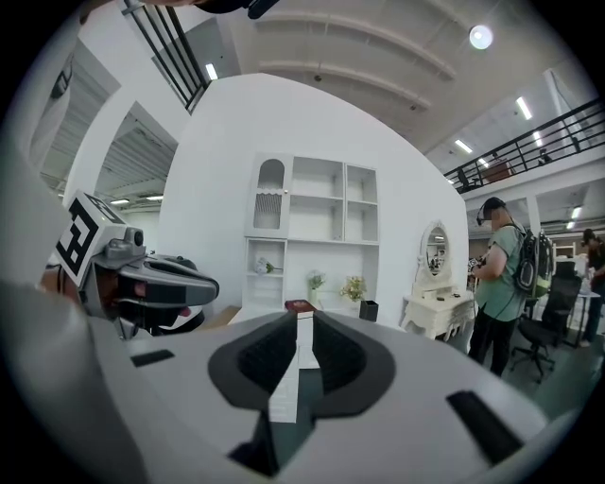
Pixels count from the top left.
From this vantage point, how far off is pixel (422, 135)? I need it in inches.
=> 127.0 inches
Is pixel (392, 203) set back farther from the camera than pixel (307, 164)?
=> yep
Pixel (258, 310) is how far from the camera? I need it in inches.
=> 36.0 inches
distance from pixel (348, 121) to pixel (258, 310)? I need it in inches.
=> 83.5 inches
How much deeper does pixel (348, 121) sit in the image than pixel (267, 204)? I need it in inches.
=> 15.1 inches
In this picture, how far from the camera is pixel (236, 198)? I need it in inches.
=> 46.8 inches
What's the spatial distance between pixel (236, 198) and pixel (307, 164)? I need it in inches.
=> 27.2 inches
